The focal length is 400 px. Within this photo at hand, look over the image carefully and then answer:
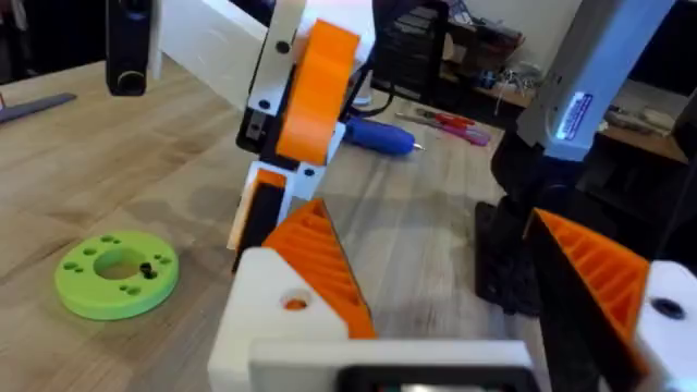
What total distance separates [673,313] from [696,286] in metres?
0.014

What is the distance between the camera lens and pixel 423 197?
571 mm

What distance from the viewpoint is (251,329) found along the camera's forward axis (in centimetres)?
9.7

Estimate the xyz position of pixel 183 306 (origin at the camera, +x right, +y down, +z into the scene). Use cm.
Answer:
(-13.6, 8.9, 33.2)

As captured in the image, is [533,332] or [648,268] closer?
[648,268]

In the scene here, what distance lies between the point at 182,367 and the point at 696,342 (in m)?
0.295

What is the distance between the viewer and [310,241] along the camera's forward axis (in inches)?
5.54

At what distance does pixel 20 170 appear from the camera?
42.9cm

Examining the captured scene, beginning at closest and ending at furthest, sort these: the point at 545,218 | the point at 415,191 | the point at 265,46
the point at 545,218 → the point at 265,46 → the point at 415,191

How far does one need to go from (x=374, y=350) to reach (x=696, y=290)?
93 millimetres

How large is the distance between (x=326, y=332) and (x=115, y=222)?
1.225 ft

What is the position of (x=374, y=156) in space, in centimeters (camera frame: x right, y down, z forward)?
(4.7, -7.1, 64.6)

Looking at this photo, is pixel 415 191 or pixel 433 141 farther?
pixel 433 141

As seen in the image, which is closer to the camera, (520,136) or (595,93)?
(595,93)

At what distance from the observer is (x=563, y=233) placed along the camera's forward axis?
0.472 ft

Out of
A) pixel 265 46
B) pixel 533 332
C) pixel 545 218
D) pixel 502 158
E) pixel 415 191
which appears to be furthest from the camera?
pixel 415 191

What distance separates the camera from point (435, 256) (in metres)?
0.464

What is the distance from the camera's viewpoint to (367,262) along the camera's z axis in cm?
42.8

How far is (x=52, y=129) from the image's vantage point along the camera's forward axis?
50.8cm

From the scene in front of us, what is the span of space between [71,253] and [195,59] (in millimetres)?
194

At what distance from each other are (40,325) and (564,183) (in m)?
0.470

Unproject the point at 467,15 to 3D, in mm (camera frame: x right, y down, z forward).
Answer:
(521, -784, 1689)

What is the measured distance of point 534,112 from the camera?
15.71 inches
